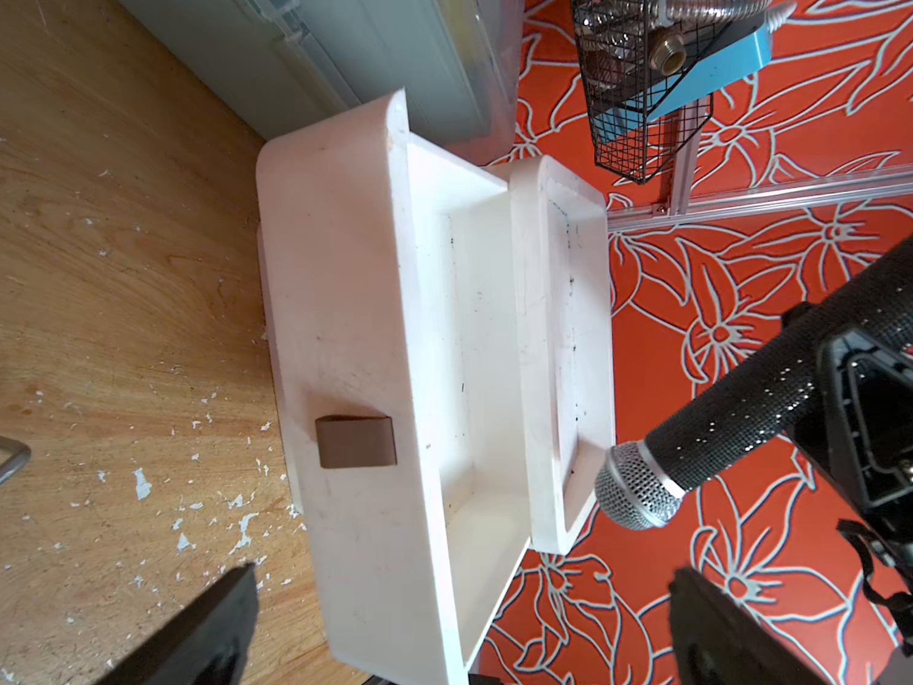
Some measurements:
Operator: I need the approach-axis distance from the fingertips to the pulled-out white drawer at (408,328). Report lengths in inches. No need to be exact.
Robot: ~4 inches
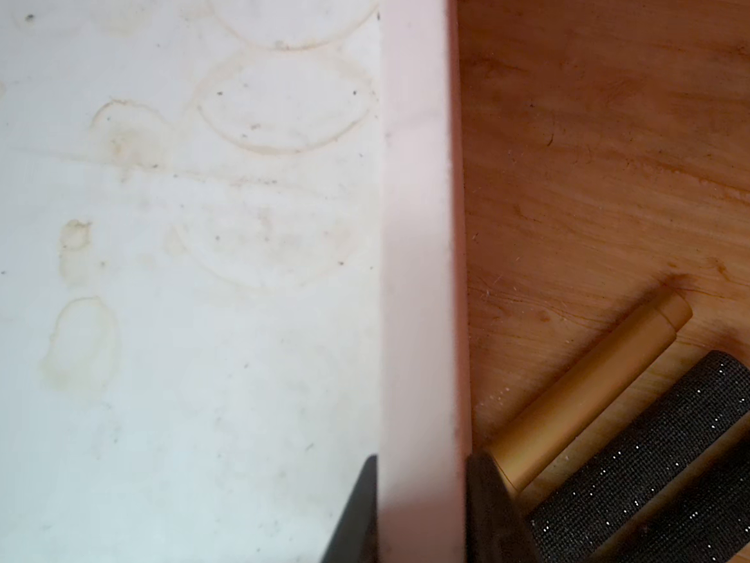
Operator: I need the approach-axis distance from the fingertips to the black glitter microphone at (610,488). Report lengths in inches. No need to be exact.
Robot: ~5 inches
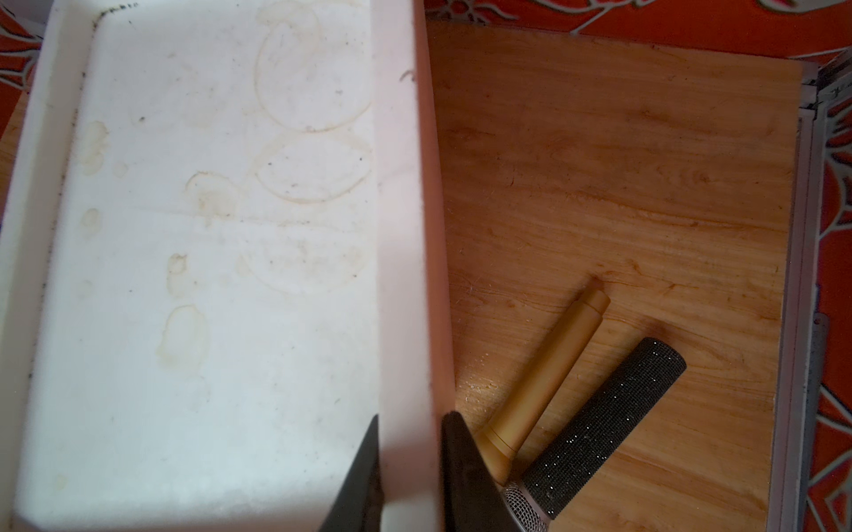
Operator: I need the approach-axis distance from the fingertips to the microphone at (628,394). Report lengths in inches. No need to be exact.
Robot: ~5 inches
